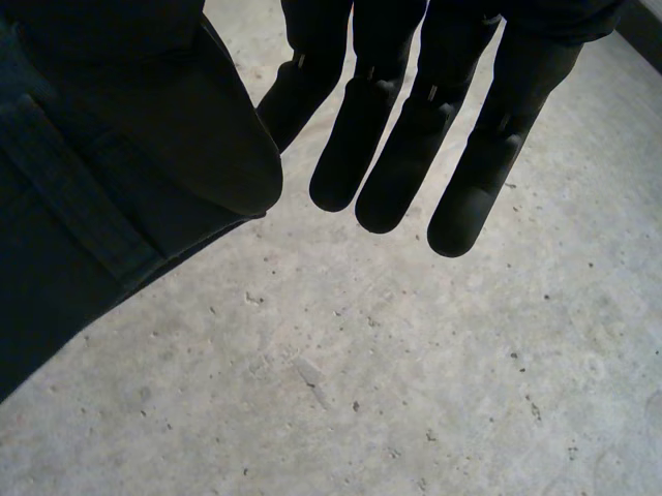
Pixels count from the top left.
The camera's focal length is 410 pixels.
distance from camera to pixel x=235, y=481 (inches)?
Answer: 17.8 inches
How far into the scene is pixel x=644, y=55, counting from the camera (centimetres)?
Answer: 105.2 centimetres
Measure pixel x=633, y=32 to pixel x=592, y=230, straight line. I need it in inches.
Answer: 26.8 inches
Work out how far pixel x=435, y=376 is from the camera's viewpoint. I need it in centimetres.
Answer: 56.1 centimetres
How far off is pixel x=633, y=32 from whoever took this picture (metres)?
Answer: 1.055 metres
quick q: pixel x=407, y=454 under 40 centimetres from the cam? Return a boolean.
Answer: false
